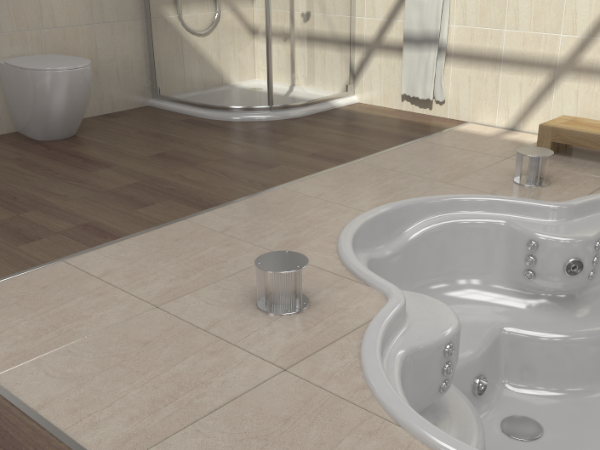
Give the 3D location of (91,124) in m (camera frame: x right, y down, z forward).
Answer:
(-1.14, -0.55, 4.18)

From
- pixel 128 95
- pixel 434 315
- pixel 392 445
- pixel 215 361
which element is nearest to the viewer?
pixel 392 445

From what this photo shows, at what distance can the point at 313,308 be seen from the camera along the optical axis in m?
2.11

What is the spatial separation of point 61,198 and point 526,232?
180 cm

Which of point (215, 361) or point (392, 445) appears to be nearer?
point (392, 445)

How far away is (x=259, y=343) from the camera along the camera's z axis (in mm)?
1928

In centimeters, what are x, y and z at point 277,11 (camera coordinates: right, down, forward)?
(-12, -114, 409)

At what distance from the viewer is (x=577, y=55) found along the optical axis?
365cm

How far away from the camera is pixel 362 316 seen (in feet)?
6.76

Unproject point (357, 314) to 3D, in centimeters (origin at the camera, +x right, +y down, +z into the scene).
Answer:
(16, 25, 207)

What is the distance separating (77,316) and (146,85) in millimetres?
2750

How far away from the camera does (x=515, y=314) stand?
2877mm

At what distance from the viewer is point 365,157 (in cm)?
351

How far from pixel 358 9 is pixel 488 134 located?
1164mm

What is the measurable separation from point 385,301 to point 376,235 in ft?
2.24

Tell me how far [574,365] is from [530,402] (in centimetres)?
22

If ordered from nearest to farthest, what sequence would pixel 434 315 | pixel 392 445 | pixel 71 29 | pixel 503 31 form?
pixel 392 445 < pixel 434 315 < pixel 503 31 < pixel 71 29

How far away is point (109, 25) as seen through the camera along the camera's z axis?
14.1ft

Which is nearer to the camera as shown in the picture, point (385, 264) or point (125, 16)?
point (385, 264)

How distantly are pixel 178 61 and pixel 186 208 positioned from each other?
5.70ft

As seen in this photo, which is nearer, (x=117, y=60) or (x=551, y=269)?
(x=551, y=269)

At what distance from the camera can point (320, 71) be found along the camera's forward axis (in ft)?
14.4

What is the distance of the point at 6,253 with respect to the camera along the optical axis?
2.51 metres
